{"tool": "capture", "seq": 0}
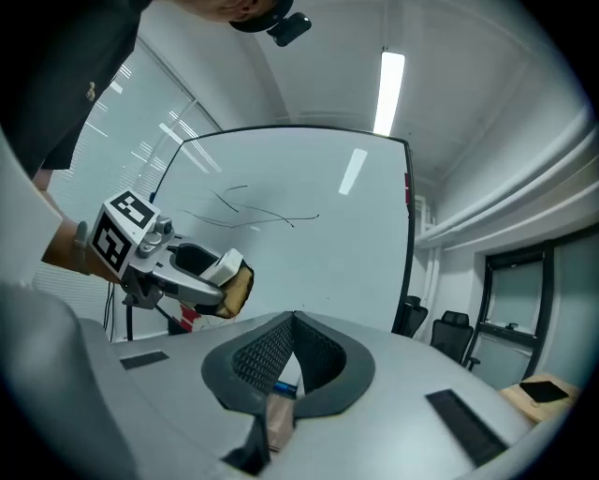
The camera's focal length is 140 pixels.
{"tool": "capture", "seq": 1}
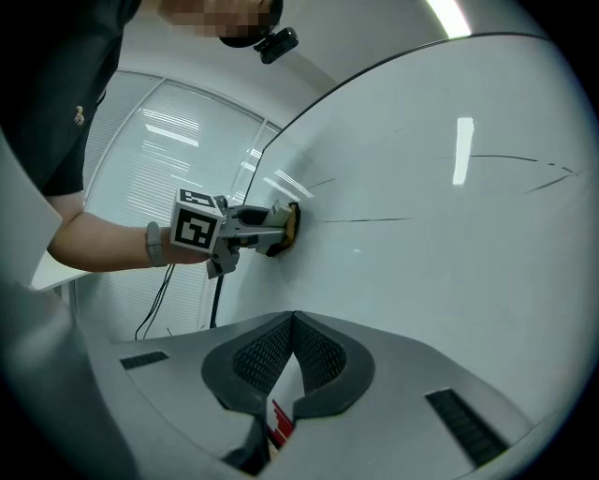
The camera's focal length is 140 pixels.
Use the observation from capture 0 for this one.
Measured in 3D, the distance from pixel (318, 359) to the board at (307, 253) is 31.1 cm.
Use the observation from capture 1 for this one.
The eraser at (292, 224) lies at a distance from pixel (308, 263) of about 7.7 cm.
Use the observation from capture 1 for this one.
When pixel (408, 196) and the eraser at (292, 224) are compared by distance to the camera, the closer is pixel (408, 196).
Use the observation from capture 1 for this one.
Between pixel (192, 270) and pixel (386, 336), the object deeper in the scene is pixel (192, 270).
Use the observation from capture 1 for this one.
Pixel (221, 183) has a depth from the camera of 89.7 cm.
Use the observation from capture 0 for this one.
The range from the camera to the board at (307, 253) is 38.4 cm.
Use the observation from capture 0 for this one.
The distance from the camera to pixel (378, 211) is 37.6 cm.
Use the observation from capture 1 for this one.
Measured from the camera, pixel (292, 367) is 16.2 cm away.
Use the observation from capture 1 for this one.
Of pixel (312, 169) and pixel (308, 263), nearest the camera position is pixel (308, 263).
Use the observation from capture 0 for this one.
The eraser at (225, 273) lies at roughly 16.9 cm from the camera.
